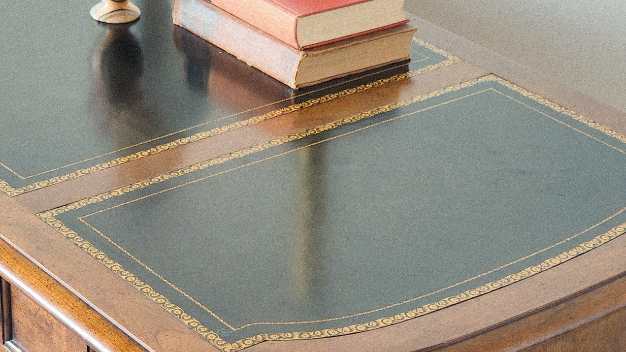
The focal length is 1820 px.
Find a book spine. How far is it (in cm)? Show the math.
Pixel: (236, 37)
Endpoints: (173, 2), (297, 73)
Apparent size = √((297 - 173)² + (73 - 2)²) = 143 px
Actual size ≈ 13.2 cm
Depth = focal length · actual size / apparent size = 1820 · 13.2 / 143 = 168.0 cm
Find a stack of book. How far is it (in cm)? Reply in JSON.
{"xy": [291, 17], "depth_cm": 162.0}
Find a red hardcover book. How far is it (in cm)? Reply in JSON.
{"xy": [284, 4], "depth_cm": 163.2}
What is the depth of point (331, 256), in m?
1.411
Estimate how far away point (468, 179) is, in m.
1.513
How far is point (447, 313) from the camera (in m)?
1.349
